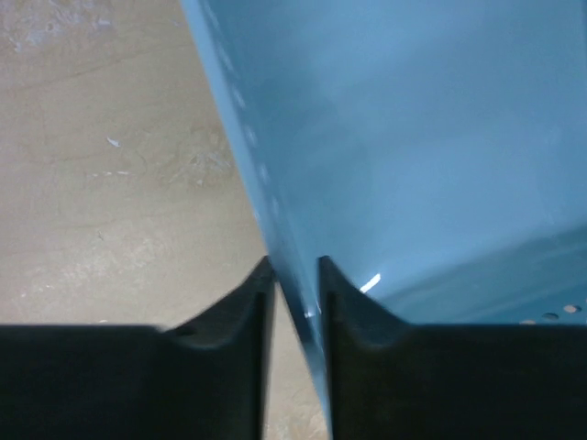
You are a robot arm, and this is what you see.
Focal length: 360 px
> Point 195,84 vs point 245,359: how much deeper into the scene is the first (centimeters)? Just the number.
14.6
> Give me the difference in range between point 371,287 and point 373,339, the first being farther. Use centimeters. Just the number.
18.0
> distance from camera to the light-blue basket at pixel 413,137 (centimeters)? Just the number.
22.7
